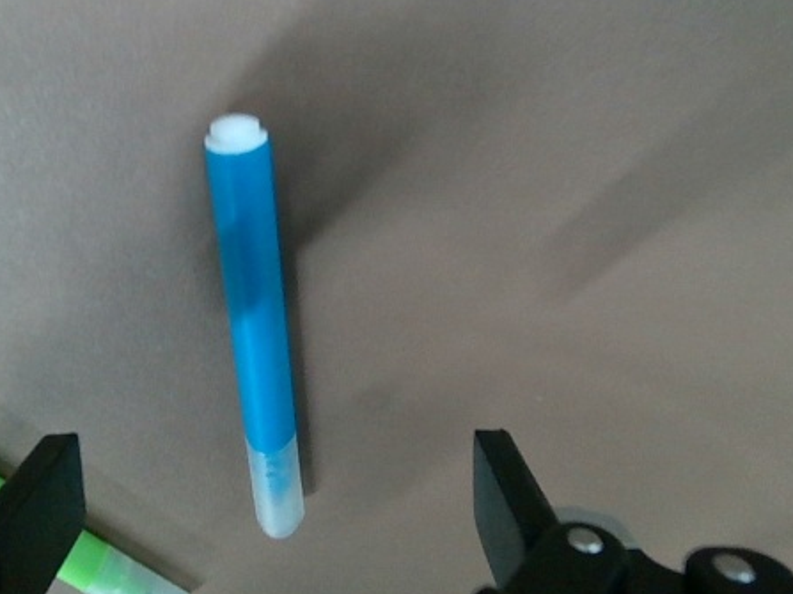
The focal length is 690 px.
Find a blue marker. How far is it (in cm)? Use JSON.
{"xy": [238, 149], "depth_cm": 16.1}
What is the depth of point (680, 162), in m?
0.177
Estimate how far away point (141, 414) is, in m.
0.210
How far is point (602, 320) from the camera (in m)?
0.197
